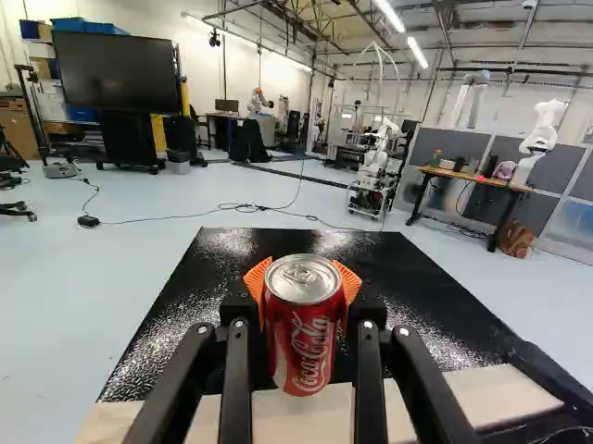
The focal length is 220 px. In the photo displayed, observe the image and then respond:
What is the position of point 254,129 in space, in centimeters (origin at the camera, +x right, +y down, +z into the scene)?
(-123.6, -250.4, 541.9)

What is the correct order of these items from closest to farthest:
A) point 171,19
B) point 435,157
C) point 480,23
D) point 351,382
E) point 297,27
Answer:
point 351,382 → point 435,157 → point 171,19 → point 480,23 → point 297,27

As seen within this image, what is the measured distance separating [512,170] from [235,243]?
3.180 meters

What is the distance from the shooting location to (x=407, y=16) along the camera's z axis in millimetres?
5713

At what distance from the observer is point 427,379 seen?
3.79 inches

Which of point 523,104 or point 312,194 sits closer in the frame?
point 312,194

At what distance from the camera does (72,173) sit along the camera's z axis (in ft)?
10.605

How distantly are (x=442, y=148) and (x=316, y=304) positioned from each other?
11.125 ft

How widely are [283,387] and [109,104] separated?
4400mm

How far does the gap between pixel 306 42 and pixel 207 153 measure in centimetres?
488.0

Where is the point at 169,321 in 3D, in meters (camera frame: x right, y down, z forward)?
(-0.162, 0.107, 0.265)

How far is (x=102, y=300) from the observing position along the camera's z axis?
1.242 metres

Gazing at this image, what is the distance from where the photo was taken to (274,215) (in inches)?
104.83

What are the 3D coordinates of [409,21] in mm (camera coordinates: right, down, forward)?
(2846, -5770, 5909)

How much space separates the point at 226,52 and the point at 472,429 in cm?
805.1

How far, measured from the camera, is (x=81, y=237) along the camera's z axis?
1.788 m

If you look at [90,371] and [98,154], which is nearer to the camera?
[90,371]

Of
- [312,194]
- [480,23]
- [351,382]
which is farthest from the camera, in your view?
[480,23]

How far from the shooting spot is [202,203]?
2.761m

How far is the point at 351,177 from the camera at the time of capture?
5281 millimetres

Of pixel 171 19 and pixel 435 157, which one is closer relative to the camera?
pixel 435 157

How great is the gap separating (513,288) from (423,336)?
2261 mm

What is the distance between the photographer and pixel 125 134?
3.405 meters
